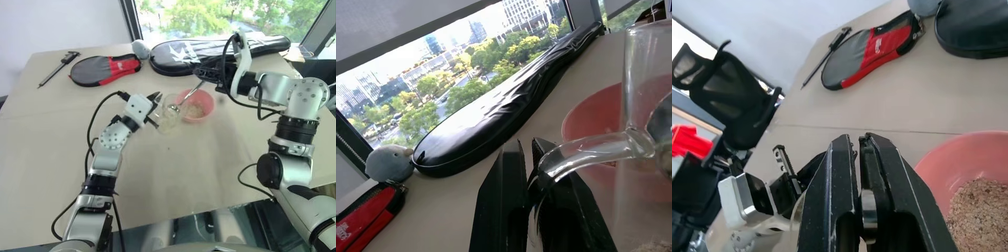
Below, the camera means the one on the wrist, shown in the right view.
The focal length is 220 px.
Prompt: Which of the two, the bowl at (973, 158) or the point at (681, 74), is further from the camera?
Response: The point at (681, 74).

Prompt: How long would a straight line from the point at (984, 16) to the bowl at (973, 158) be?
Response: About 19.7cm.

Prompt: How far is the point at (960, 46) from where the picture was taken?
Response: About 30.1cm.

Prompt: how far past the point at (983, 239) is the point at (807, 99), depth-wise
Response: About 42.9cm.

